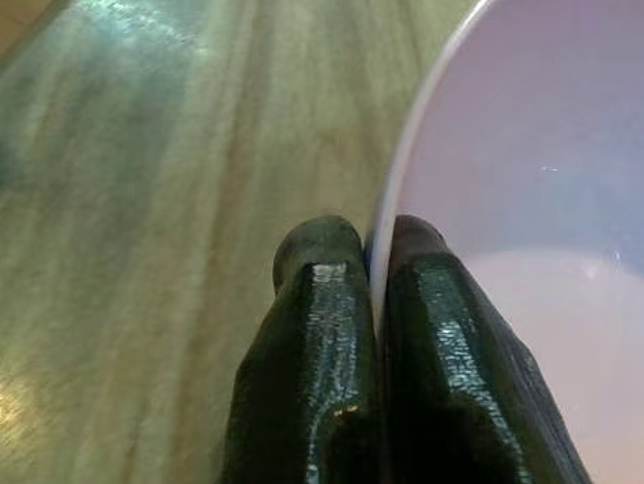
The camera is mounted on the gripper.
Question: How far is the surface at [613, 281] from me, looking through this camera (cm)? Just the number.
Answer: 13.5

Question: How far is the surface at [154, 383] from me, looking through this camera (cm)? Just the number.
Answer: 12.5

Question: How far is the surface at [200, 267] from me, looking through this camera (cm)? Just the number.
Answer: 14.5

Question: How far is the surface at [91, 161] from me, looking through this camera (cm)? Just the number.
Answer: 14.9

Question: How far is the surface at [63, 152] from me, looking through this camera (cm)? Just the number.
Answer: 14.7

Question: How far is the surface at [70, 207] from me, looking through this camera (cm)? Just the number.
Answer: 13.9

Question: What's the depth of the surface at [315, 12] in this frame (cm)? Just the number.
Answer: 23.6

